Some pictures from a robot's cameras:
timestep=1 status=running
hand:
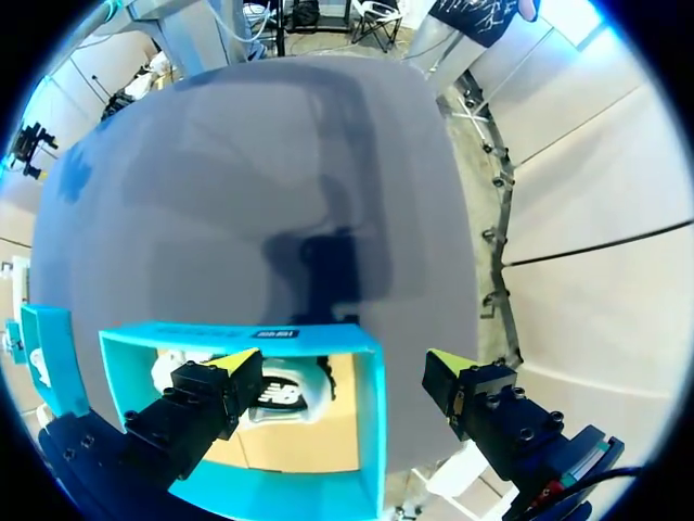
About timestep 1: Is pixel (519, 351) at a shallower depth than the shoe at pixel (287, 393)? no
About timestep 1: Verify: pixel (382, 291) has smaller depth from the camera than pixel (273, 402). no
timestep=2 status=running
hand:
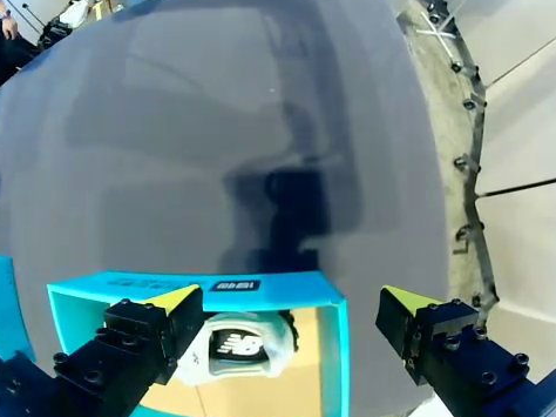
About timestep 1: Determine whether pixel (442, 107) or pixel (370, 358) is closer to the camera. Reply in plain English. Depth-wise, of pixel (442, 107) and pixel (370, 358), the nearer is pixel (370, 358).
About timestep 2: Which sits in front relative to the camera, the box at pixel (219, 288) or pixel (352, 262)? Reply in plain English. Comparing the box at pixel (219, 288) and pixel (352, 262), the smaller distance from the camera belongs to the box at pixel (219, 288).
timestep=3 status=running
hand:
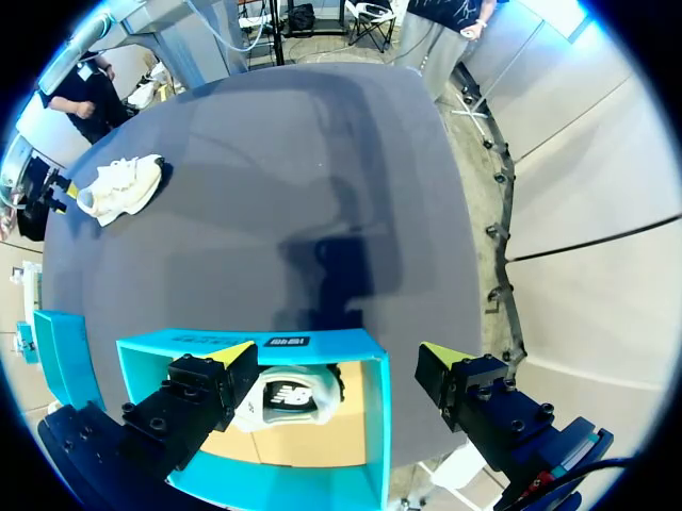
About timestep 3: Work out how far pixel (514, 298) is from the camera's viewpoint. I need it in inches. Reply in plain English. Pixel (514, 298) lies at roughly 41.2 in from the camera.
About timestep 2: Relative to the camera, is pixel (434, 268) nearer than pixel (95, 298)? no
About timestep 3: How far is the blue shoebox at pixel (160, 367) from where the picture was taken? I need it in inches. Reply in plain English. The blue shoebox at pixel (160, 367) appears at a camera distance of 10.7 in.
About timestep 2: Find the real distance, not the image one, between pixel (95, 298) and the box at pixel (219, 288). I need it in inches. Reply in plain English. Pixel (95, 298) and the box at pixel (219, 288) are 6.0 in apart.
